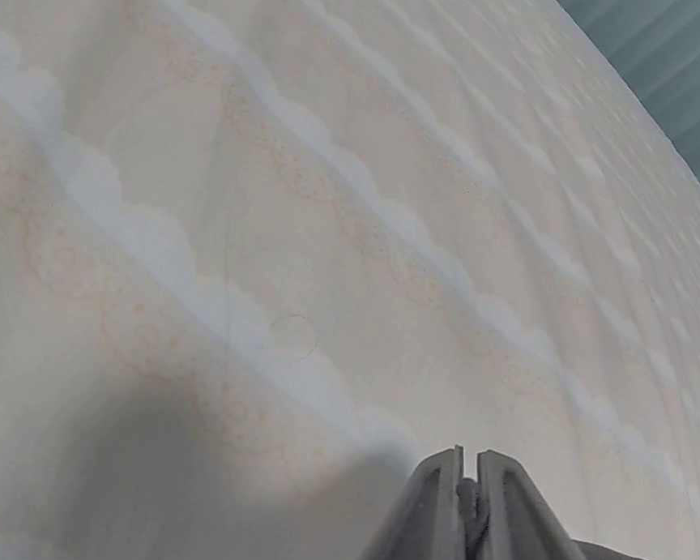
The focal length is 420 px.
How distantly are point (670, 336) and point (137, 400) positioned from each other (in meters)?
0.347

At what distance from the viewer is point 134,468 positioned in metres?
0.091

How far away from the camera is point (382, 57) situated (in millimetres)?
216

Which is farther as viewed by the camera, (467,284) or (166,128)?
(467,284)

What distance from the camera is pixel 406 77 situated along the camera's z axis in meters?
0.220

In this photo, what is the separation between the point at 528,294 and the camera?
0.630 feet

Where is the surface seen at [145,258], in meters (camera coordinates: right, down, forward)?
(-0.055, -0.005, 0.112)

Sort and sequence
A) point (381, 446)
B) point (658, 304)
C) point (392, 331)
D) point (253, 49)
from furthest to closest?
point (658, 304)
point (253, 49)
point (392, 331)
point (381, 446)

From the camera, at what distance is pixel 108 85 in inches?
4.90

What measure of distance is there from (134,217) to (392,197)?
0.321ft

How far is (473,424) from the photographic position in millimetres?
142

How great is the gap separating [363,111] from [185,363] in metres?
0.134

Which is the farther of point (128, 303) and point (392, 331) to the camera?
point (392, 331)

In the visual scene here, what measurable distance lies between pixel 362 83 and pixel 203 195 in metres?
0.109

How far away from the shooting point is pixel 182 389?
10.4 cm

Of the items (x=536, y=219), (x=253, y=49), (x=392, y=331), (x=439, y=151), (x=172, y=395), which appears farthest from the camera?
(x=536, y=219)

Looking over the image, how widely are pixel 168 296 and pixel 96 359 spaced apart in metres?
0.024

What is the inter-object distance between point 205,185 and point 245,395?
2.51 inches

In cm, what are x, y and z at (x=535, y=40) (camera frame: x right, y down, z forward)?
(21.5, -29.7, 43.3)

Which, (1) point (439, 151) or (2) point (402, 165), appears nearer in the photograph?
(2) point (402, 165)

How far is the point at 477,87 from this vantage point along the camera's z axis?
26.8cm

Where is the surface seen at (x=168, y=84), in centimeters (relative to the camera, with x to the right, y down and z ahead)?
(-6.6, -6.5, 13.7)

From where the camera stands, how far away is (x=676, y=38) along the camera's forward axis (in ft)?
2.999
